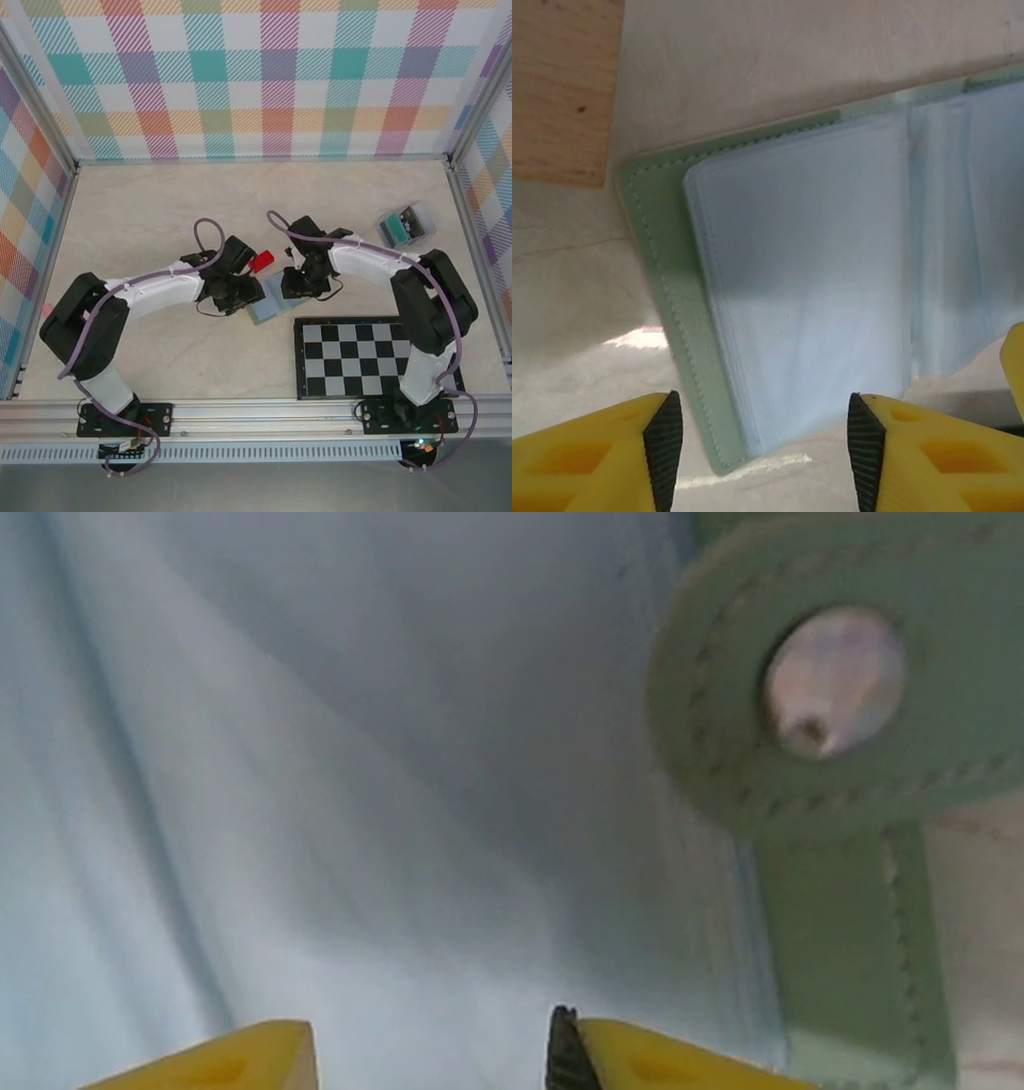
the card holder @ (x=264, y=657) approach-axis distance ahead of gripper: 0.9 inches.
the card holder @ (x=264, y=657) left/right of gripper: Left.
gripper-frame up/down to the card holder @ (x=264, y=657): 1.3 inches up.
